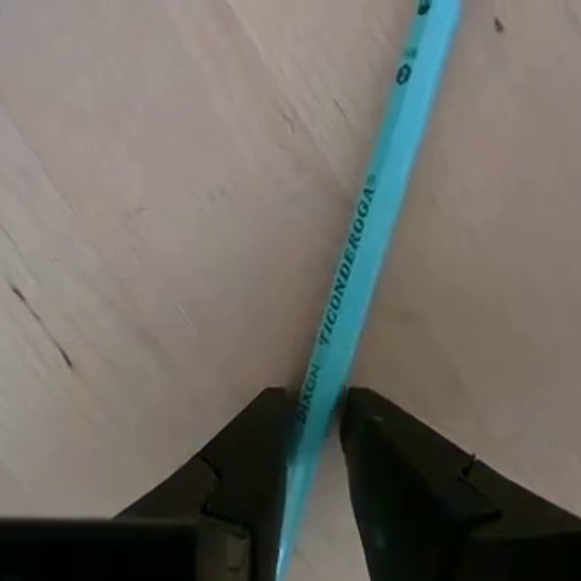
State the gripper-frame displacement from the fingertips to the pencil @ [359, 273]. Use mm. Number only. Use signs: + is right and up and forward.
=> [+5, +31, -9]
